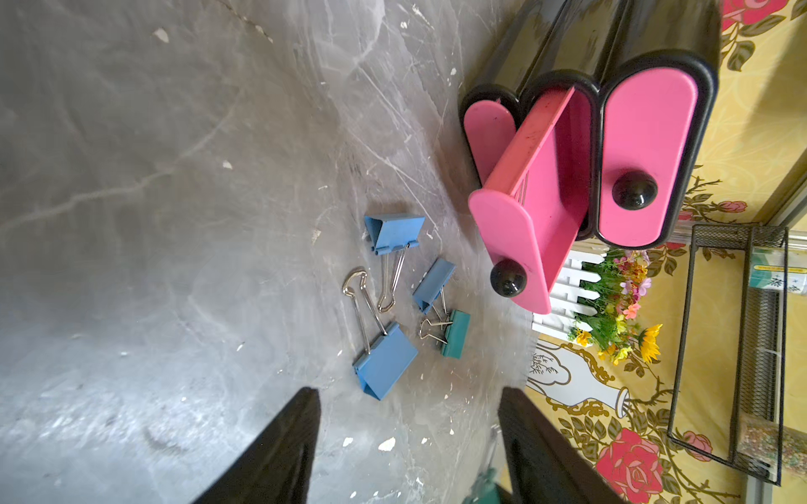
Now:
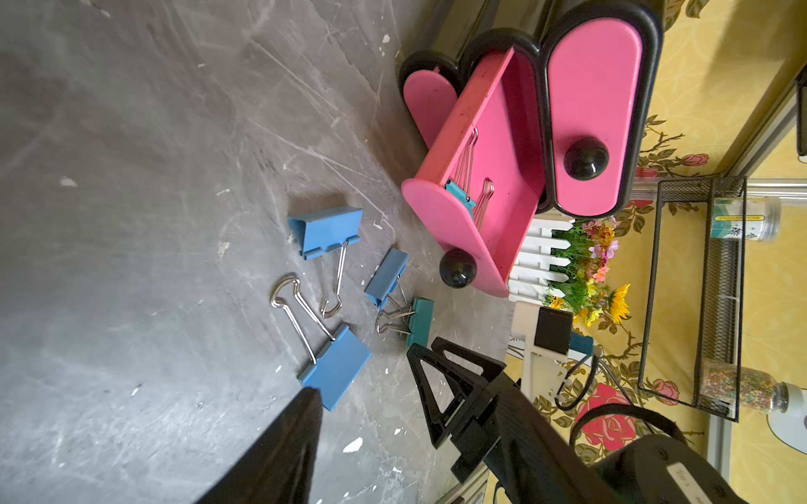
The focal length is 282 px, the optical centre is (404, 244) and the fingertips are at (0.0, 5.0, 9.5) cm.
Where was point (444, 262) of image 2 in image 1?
[495, 271]
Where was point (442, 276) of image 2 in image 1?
[493, 284]
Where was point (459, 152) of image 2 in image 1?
[527, 168]
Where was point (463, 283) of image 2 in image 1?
[513, 293]
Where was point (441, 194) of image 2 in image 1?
[509, 204]
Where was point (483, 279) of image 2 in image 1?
[531, 293]
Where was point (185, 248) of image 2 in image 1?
[290, 230]
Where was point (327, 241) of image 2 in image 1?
[393, 241]
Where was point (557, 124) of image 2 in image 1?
[608, 157]
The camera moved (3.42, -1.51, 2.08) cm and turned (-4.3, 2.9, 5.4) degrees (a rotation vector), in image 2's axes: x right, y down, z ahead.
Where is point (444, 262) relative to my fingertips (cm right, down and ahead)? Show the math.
Same point in image 1: (495, 271)
Lens distortion: small
Corrected for the turn = (495, 271) rotated by (4.3, -2.9, -5.4) degrees = (480, 242)
Parallax in x = 480 - 444 = 36 px
Pixels from centre = 480 - 404 = 76 px
Depth = (focal length * move right - pixels from centre * move ahead) / parallax = (282 * 3.42 - 76 * 2.08) / 36 = (964.44 - 158.08) / 36 = 806.36 / 36 = 22.4 cm
Right of the camera = (x - centre x) * depth / focal length = (444 - 404) * 22.4 / 282 = 3.2 cm
Down from the camera = (y - centre y) * depth / focal length = (262 - 244) * 22.4 / 282 = 1.4 cm
Offset = (right, down, depth) - fingertips = (3.2, 1.4, 22.4) - (0.0, 5.0, 9.5) = (3.2, -3.6, 12.9) cm
Between the fingers? no
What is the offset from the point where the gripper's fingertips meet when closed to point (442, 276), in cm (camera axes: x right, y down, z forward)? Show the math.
Same point in image 1: (493, 284)
Lens distortion: small
Corrected for the turn = (493, 284) rotated by (4.3, -2.9, -5.4) degrees = (479, 255)
Parallax in x = 479 - 442 = 37 px
Pixels from centre = 479 - 404 = 75 px
Depth = (focal length * move right - pixels from centre * move ahead) / parallax = (282 * 3.42 - 75 * 2.08) / 37 = (964.44 - 156) / 37 = 808.44 / 37 = 21.8 cm
Right of the camera ≈ 2.9 cm
Down from the camera ≈ 2.3 cm
Offset = (right, down, depth) - fingertips = (2.9, 2.3, 21.8) - (0.0, 5.0, 9.5) = (2.9, -2.7, 12.3) cm
Between the fingers? no
